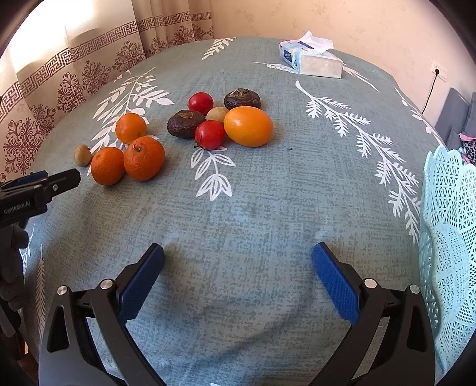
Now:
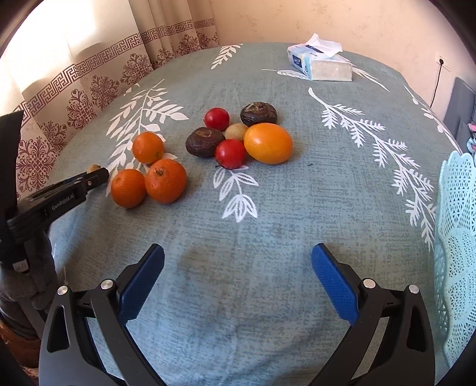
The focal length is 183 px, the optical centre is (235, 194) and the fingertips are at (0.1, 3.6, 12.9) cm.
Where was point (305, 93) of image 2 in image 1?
[291, 85]
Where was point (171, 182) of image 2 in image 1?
[148, 159]
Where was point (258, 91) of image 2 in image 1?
[244, 81]
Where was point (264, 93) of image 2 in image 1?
[251, 83]
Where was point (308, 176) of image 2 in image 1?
[286, 159]
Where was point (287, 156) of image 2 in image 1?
[266, 139]
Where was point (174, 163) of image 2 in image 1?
[154, 141]
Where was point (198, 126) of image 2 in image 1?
[182, 109]
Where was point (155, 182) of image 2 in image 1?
[132, 158]
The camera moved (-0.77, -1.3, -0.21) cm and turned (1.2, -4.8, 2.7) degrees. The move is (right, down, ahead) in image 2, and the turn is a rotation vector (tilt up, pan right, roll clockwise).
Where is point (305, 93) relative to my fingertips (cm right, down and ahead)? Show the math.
Same point in image 1: (291, 85)
Lens distortion: too large to triangulate
Depth ≈ 22.9 cm
Right of the camera ≈ 10.4 cm
Down from the camera ≈ -15.2 cm
From the fingertips = (right, down, depth) - fingertips = (10.4, -15.2, 22.9) - (0.1, 3.6, 12.9) = (10.3, -18.8, 10.0) cm
If I closed now, would that point be between the fingertips? no
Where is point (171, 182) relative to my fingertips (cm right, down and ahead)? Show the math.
Same point in image 1: (148, 159)
Lens distortion: too large to triangulate
Depth ≈ 14.2 cm
Right of the camera ≈ -5.2 cm
Down from the camera ≈ -1.0 cm
From the fingertips = (right, down, depth) - fingertips = (-5.2, -1.0, 14.2) - (0.1, 3.6, 12.9) = (-5.3, -4.6, 1.3) cm
If I closed now, would that point be between the fingertips? no
